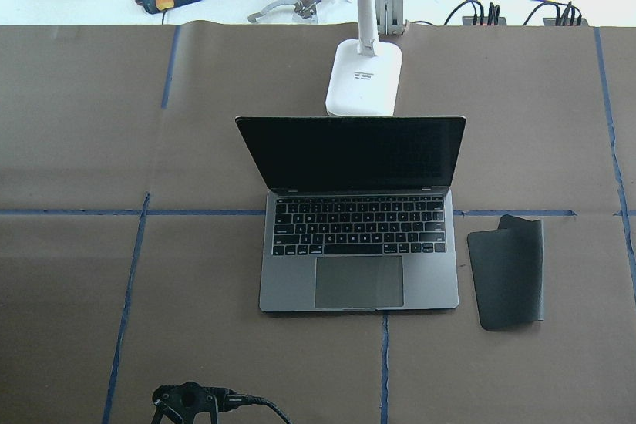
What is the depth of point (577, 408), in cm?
78.9
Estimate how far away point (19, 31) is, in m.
1.03
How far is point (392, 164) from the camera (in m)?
0.91
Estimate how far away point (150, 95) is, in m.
0.98
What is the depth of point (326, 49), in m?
1.02
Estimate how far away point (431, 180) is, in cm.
90.3
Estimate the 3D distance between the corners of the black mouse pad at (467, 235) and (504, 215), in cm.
7.1
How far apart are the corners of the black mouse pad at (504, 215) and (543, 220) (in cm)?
6.4
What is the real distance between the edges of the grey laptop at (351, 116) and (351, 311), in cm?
34.9
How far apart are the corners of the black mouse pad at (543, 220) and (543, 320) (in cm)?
16.5
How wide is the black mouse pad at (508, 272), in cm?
10.8
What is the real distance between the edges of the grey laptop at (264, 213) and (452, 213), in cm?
31.1
